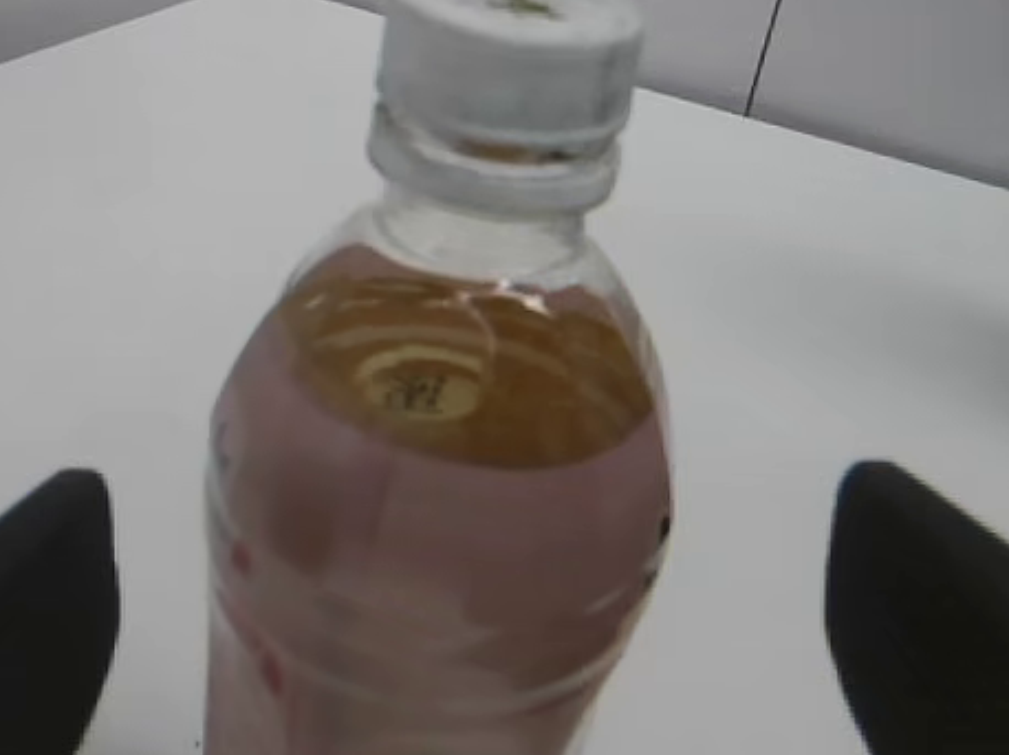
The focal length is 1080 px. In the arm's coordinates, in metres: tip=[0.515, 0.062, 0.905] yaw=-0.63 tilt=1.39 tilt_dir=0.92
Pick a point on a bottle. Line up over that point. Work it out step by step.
Bottle: at (439, 551)
Going straight down, the gripper lands at: (473, 545)
Error right in the image ~ -0.005 m
Error up in the image ~ -0.007 m
Image right, in the arm's axes = (cos(yaw), sin(yaw)) = (cos(-0.63), sin(-0.63)) = (0.808, -0.589)
Image up, in the arm's axes = (-sin(yaw), cos(yaw)) = (0.589, 0.808)
Move = error right * image right + error up * image up = -0.005 * (0.808, -0.589) + (-0.007) * (0.589, 0.808) = (-0.008, -0.003) m
New position = tip + move = (0.515, 0.062) + (-0.008, -0.003) = (0.507, 0.059) m
Distance to move = sqrt((-0.008)**2 + (-0.003)**2) = 0.009 m
Already lined up (within 0.02 m)? 0.009 < 0.02, so yes
